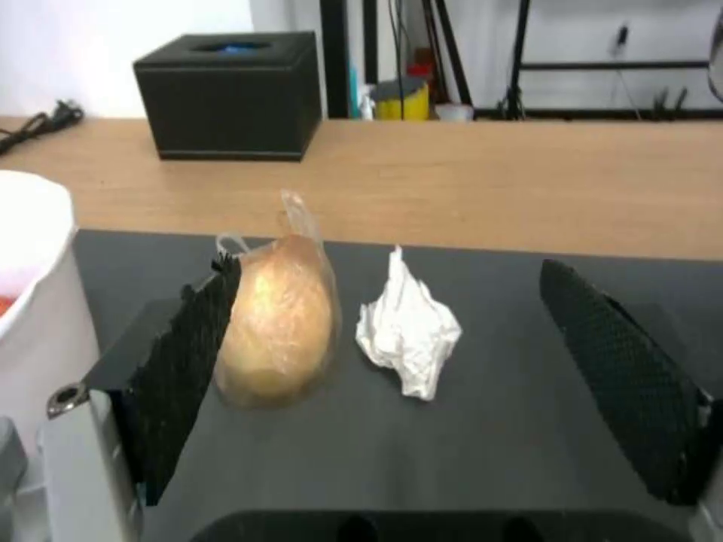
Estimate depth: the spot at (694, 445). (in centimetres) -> 7.0 centimetres
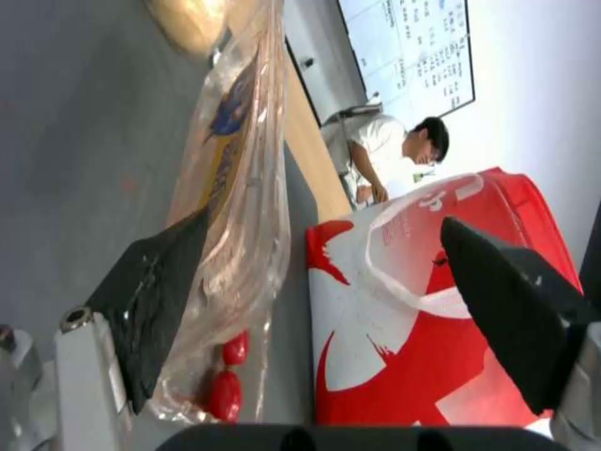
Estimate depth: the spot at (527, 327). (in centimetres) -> 8.2 centimetres
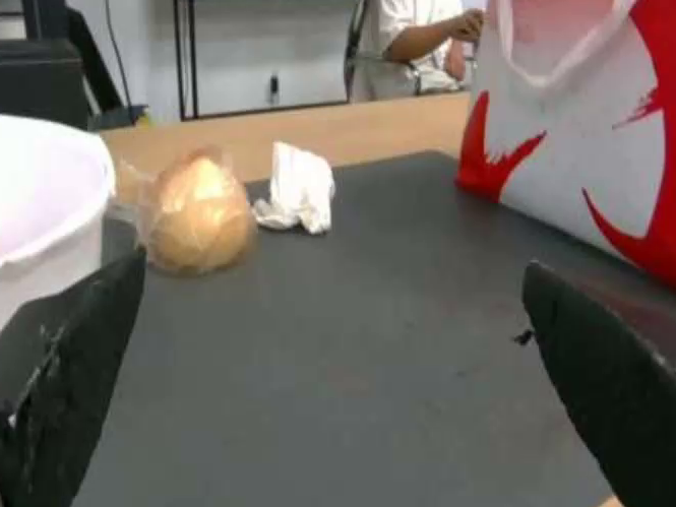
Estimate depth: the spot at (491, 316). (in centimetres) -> 35.2 centimetres
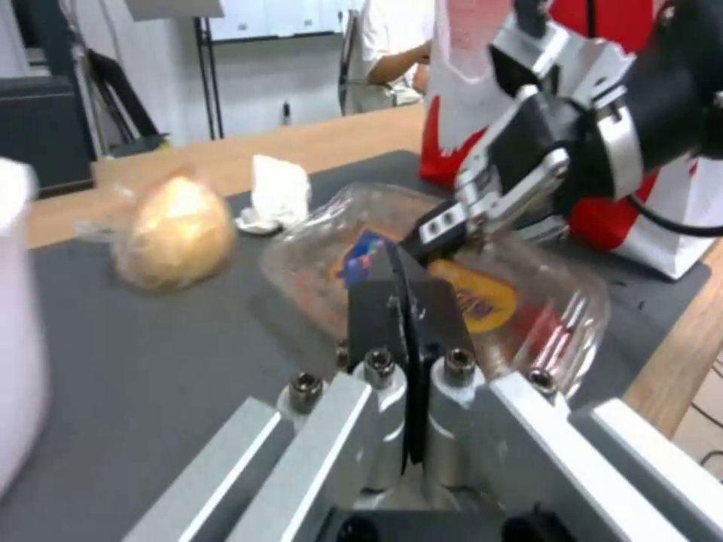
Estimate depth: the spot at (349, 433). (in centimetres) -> 7.4 centimetres
